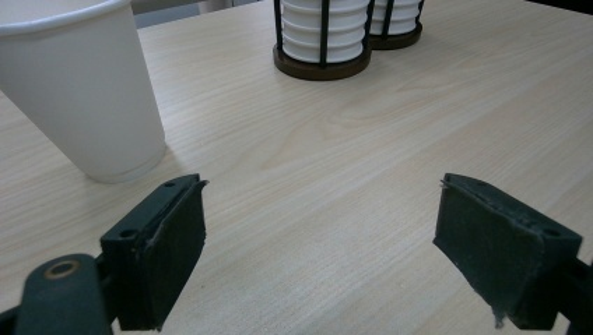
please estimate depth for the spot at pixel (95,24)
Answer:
Approximately 0.144 meters
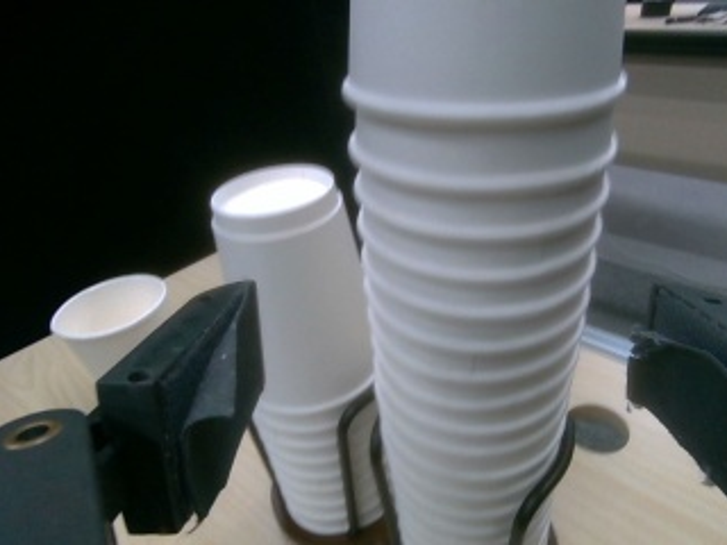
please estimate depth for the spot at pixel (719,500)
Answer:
Approximately 0.310 meters
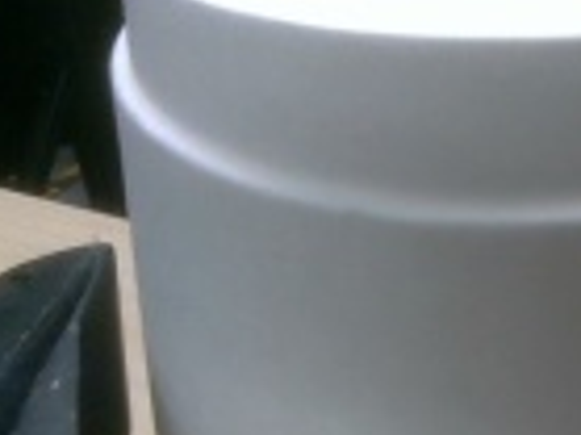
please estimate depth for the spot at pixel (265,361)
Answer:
Approximately 0.062 meters
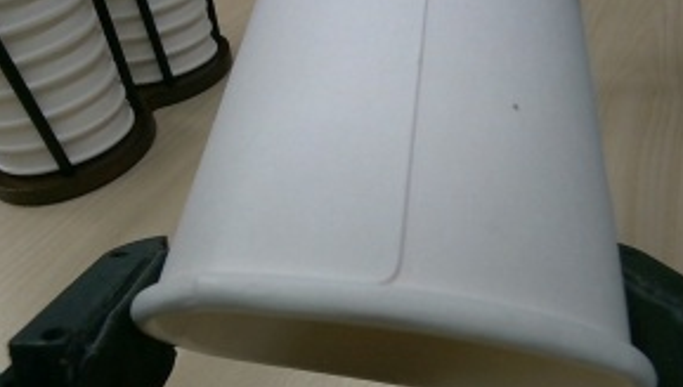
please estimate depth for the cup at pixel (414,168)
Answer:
Approximately 0.058 meters
